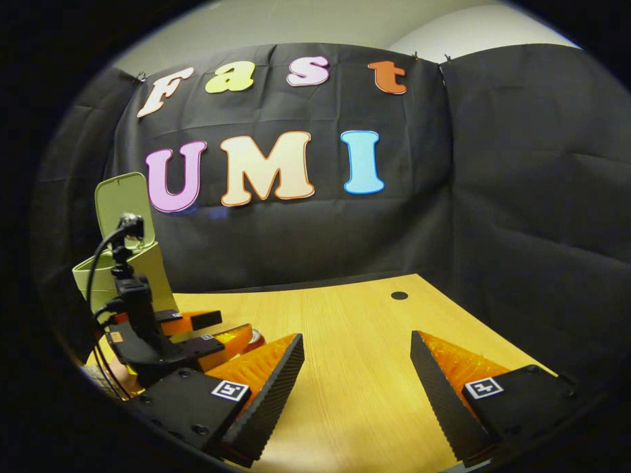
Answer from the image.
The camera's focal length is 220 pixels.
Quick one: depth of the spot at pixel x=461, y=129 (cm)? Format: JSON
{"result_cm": 71.6}

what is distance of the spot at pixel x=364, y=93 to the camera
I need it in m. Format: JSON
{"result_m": 0.779}

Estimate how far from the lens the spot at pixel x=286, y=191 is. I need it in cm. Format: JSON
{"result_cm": 80.6}

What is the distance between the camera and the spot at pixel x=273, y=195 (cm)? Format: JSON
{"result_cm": 80.3}

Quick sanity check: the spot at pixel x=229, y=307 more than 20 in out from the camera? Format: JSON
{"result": true}

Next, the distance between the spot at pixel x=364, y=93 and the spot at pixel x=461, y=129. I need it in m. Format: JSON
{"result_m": 0.457}

